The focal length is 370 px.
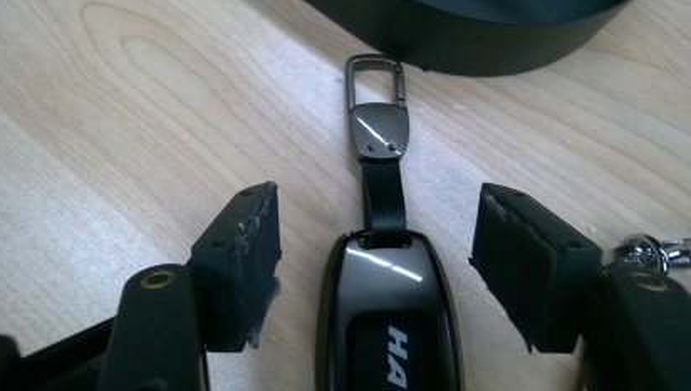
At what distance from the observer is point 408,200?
0.414ft

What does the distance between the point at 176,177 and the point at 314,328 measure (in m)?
0.068

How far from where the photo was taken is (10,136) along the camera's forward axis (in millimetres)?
123

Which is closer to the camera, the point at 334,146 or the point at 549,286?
the point at 549,286

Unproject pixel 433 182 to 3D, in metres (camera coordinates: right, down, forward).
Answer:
(0.031, -0.005, 0.128)

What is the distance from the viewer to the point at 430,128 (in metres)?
0.133

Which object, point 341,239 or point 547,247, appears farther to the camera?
point 341,239

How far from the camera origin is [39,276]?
113mm

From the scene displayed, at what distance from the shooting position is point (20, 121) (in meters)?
0.125

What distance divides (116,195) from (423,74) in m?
0.116

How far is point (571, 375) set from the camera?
115 millimetres

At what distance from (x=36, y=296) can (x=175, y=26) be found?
0.103m

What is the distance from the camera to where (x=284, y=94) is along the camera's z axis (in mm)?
133

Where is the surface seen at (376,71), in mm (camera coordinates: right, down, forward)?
(12, -47, 138)

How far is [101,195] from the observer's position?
0.395ft

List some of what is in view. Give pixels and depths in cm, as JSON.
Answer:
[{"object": "black oval tray", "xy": [463, 29], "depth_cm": 11.5}, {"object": "glossy black key fob", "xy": [388, 314], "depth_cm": 10.1}]

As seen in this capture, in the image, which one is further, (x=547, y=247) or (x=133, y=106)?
(x=133, y=106)

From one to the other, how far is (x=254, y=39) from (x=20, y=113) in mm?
84
